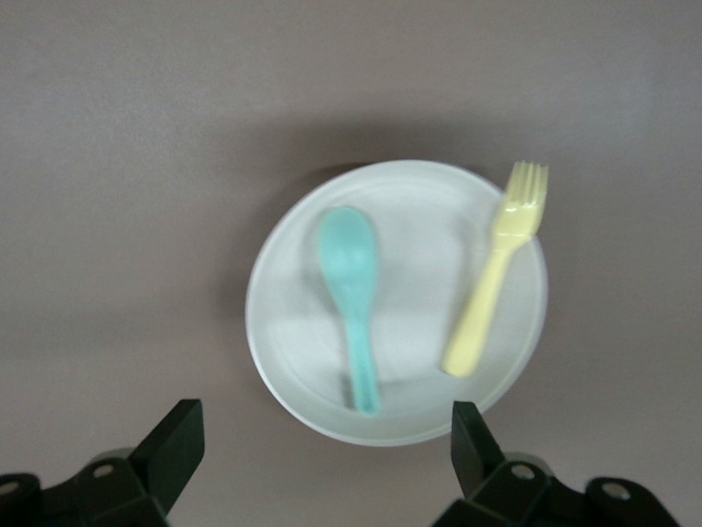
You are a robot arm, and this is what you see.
I want to know how far the plate near x=422, y=275 is from the camera. A rough figure will do. Spell it out. Not visible? Then just say 'can't see it'.
Answer:
eleven inches
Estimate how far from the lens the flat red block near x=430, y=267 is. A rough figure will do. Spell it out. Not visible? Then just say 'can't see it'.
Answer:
can't see it
please estimate depth for the spot at x=563, y=299
A rough figure will do. Spell it out.
Answer:
twelve inches
Let me know the depth of the spot at x=144, y=327. A rough figure will do. Spell it out.
Answer:
eleven inches
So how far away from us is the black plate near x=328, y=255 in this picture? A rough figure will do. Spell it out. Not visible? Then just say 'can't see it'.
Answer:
can't see it
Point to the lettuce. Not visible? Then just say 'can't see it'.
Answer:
can't see it
